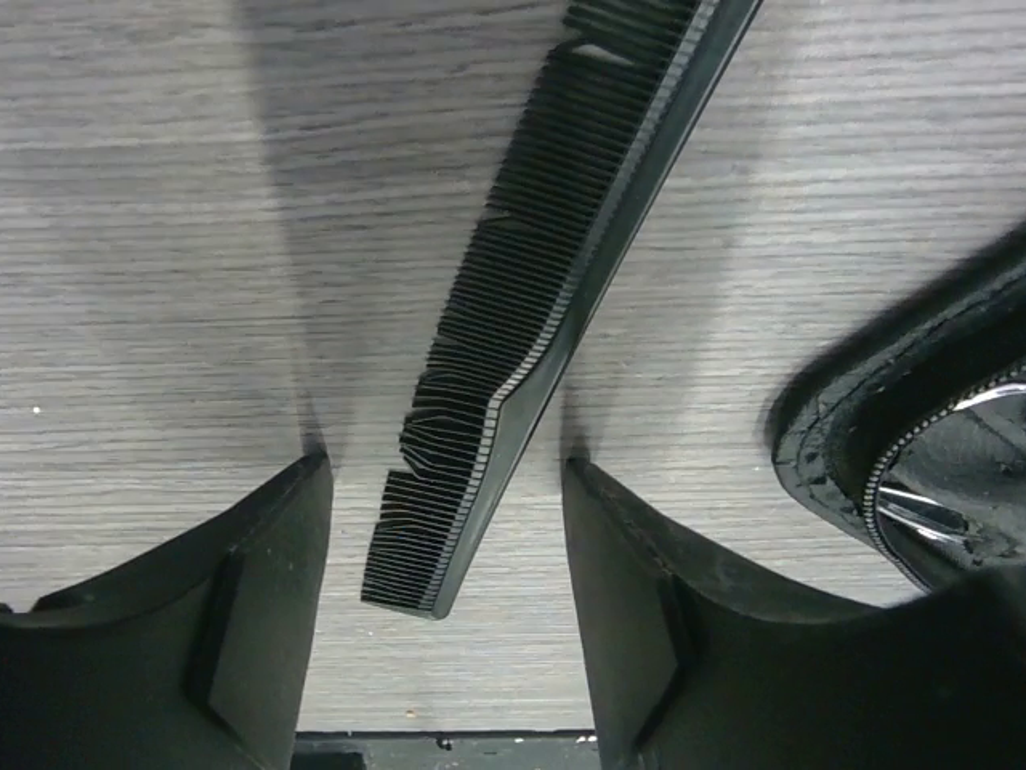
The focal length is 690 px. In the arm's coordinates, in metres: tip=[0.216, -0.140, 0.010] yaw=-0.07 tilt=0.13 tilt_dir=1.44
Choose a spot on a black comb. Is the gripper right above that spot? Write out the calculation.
Black comb: at (629, 76)
Spot straight below the gripper: (442, 471)
Gap right in the image ≈ 0.025 m
Gap up in the image ≈ 0.084 m
Image right, in the arm's axes = (cos(yaw), sin(yaw)) = (cos(-0.07), sin(-0.07)) = (0.998, -0.070)
Image up, in the arm's axes = (-sin(yaw), cos(yaw)) = (0.070, 0.998)
Move = gap right × image right + gap up × image up = 0.025 × (0.998, -0.070) + 0.084 × (0.070, 0.998) = (0.031, 0.082) m
Goal = tip + move = (0.216, -0.140) + (0.031, 0.082) = (0.247, -0.058) m
Length of the move = √(0.031² + 0.082²) = 0.088 m
Lined up (within 0.02 m)? 0.088 ≥ 0.02, so no
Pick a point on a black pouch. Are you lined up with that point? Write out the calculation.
Black pouch: at (949, 397)
Spot straight below the gripper: (442, 471)
Gap right in the image ≈ 0.083 m
Gap up in the image ≈ 0.039 m
Image right, in the arm's axes = (cos(yaw), sin(yaw)) = (cos(-0.07), sin(-0.07)) = (0.998, -0.070)
Image up, in the arm's axes = (-sin(yaw), cos(yaw)) = (0.070, 0.998)
Move = gap right × image right + gap up × image up = 0.083 × (0.998, -0.070) + 0.039 × (0.070, 0.998) = (0.086, 0.033) m
Goal = tip + move = (0.216, -0.140) + (0.086, 0.033) = (0.302, -0.107) m
Length of the move = √(0.086² + 0.033²) = 0.092 m
Lined up (within 0.02 m)? 0.092 ≥ 0.02, so no
